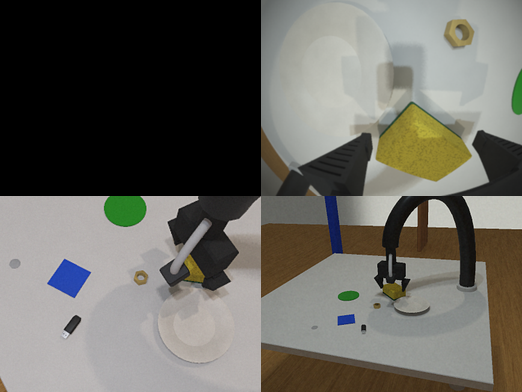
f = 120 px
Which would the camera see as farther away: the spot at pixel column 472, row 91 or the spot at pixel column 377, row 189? spot at pixel column 377, row 189
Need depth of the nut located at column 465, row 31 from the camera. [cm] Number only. 8.8
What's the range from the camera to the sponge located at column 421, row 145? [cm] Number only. 9.9
